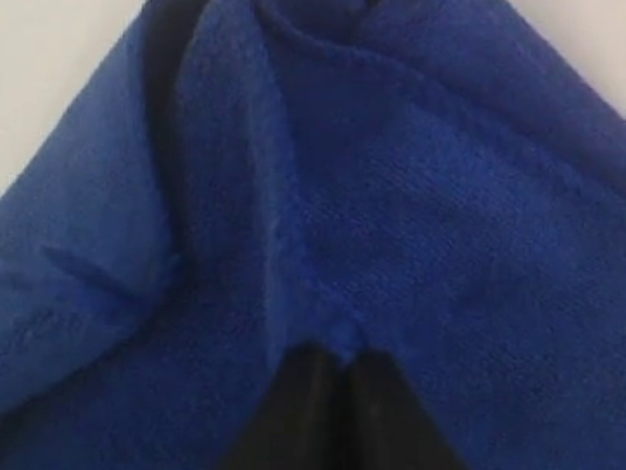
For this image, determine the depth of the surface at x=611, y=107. 7.1 inches
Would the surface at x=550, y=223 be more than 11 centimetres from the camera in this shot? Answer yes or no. Yes
